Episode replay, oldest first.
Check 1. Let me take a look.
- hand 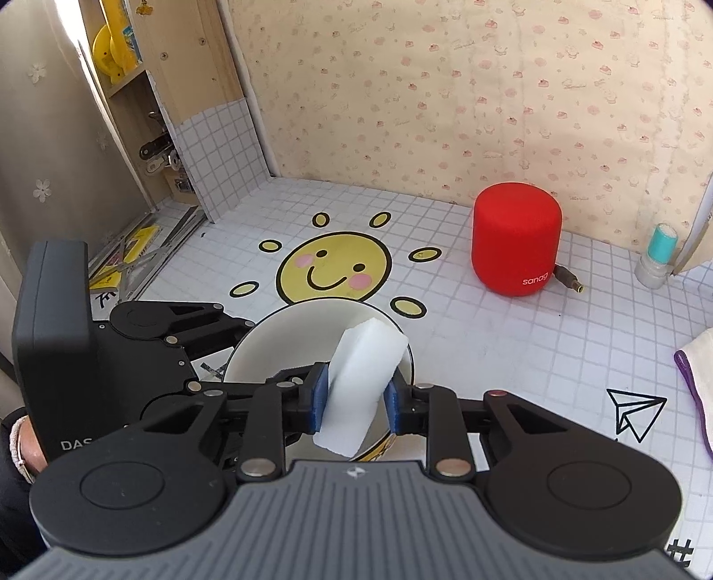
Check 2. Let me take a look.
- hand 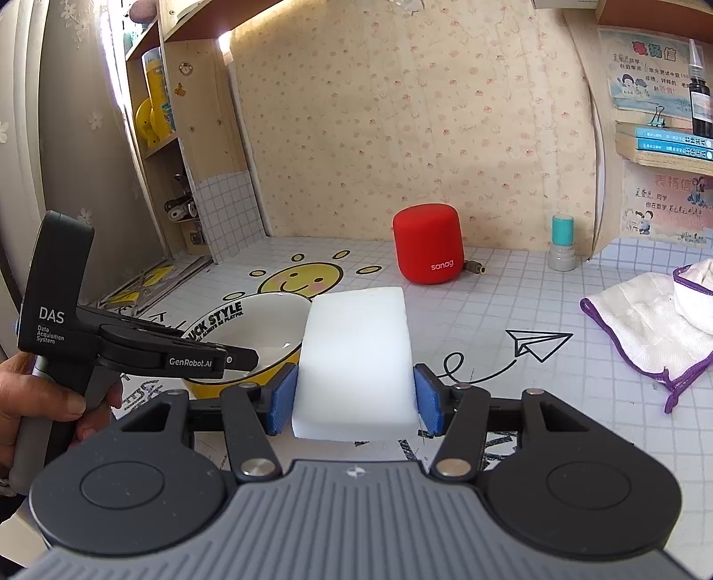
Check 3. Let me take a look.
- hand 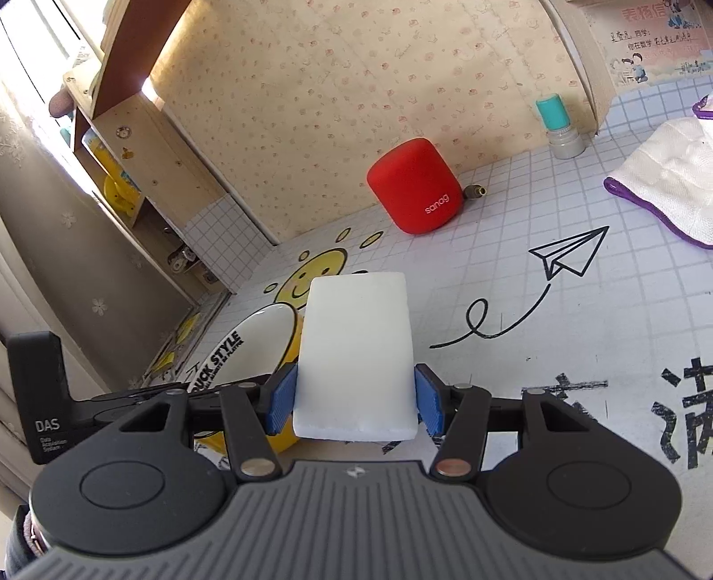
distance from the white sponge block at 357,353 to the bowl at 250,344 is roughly 15.3 centimetres
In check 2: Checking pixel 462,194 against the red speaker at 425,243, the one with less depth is the red speaker at 425,243.
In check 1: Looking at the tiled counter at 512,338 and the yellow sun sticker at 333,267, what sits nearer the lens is the tiled counter.
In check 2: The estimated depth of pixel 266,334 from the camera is 28.7 centimetres.
